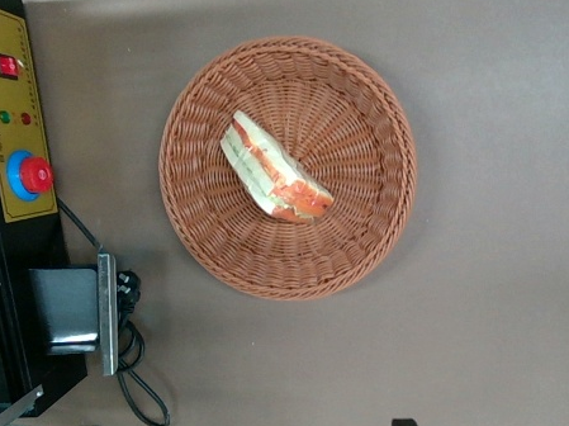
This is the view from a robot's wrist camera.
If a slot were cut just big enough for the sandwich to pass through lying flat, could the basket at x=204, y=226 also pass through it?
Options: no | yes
no
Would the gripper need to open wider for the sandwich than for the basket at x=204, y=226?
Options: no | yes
no
